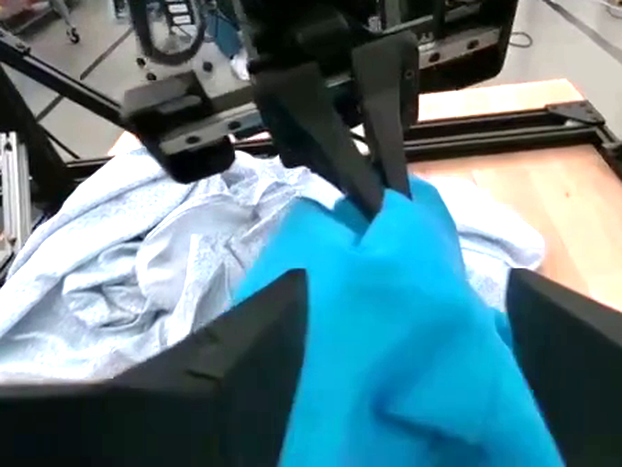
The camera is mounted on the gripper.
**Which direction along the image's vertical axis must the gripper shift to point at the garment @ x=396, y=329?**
down

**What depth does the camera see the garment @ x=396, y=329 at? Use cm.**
14.2

